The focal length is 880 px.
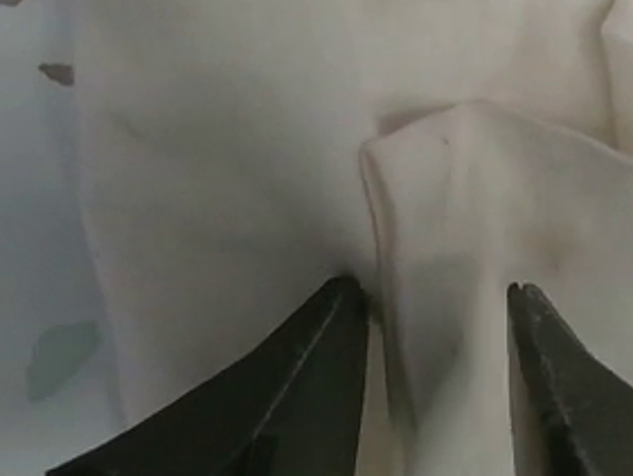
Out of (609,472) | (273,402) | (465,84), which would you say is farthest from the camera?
(465,84)

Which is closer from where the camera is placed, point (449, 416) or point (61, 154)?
point (61, 154)

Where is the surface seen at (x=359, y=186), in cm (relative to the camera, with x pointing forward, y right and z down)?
(15.0, 0.7, -0.9)

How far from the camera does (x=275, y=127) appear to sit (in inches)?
5.63

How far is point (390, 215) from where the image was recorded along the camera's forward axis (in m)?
0.15

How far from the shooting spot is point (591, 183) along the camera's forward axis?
0.16 m

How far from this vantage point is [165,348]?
6.08 inches

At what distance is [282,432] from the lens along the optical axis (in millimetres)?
90

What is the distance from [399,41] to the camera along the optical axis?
145mm

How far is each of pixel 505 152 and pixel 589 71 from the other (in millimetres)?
24

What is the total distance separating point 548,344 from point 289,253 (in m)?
0.06

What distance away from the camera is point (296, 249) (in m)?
0.15

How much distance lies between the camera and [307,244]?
15.3 centimetres

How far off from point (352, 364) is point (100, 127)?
5.7 cm

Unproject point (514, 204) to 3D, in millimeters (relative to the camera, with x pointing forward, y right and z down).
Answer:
(156, 36, -6)

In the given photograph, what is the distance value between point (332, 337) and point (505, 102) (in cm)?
6.2

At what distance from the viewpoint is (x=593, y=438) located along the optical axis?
0.263 ft

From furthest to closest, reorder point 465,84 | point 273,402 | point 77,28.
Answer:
point 465,84 → point 77,28 → point 273,402

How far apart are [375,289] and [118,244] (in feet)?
0.14

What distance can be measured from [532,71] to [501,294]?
4.2 centimetres

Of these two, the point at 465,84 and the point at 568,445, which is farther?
the point at 465,84

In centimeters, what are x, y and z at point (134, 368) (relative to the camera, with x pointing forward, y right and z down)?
(15.4, -2.9, 2.1)

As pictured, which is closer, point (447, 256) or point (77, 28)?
point (77, 28)
